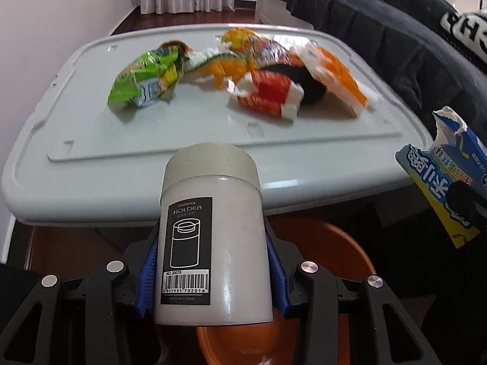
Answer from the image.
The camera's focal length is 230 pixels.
Operator: If the image were mirrored left-to-right, which side would the green wrapper seen at (145, 79) be on relative to the orange pack seen at (335, 75), right or left?
A: right
B: left
Robot: A
Operator: Which object has less sideways clearance from the picture's left border, the orange pack seen at (335, 75) or the green wrapper seen at (145, 79)?
A: the green wrapper
B: the orange pack
Robot: A
Operator: Which way should the camera pan to bring the grey lid seen at (62, 120) to the centre of the view, right or left?
A: right
B: left
Robot: B
Operator: Turn the picture a quarter turn counterclockwise: would the grey lid seen at (62, 120) be below or above the red wrapper seen at (268, 94)?
A: below
B: above
Robot: A
